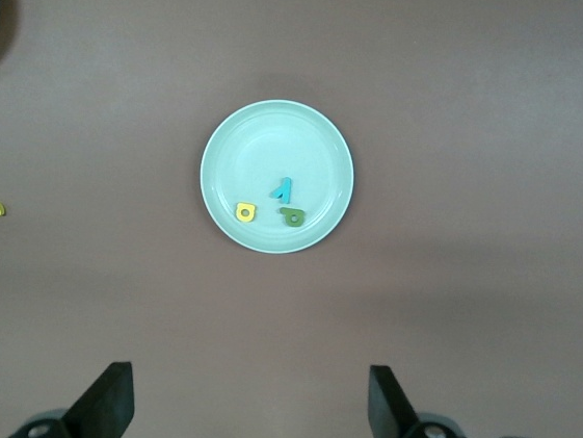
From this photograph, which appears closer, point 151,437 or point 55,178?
point 55,178

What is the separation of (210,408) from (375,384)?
0.550 metres

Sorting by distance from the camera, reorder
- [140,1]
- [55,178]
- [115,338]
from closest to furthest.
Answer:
[140,1], [55,178], [115,338]

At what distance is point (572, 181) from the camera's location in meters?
0.550

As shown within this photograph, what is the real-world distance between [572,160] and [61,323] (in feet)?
2.481

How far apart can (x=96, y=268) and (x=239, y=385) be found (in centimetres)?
27.4

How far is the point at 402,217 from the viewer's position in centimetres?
55.8

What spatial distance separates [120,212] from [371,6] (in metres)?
0.430

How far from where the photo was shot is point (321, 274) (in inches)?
22.49

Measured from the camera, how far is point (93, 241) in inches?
22.16

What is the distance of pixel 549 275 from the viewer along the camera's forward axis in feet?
1.876

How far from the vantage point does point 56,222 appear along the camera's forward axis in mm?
557

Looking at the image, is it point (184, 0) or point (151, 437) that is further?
point (151, 437)

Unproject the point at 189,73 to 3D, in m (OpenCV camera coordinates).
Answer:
(-0.133, -0.190, 0.524)

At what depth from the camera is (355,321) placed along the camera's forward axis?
0.584 meters

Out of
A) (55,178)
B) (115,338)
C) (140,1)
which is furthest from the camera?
(115,338)

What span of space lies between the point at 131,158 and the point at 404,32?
0.394 metres

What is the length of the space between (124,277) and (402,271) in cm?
39.9

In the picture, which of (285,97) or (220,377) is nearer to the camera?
(285,97)

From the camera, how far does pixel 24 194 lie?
55.0 centimetres

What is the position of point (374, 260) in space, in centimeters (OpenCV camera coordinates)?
(11.7, 5.9, 56.8)

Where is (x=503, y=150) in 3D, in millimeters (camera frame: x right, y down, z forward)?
(283, -91, 543)

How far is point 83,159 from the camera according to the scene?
1.780 feet
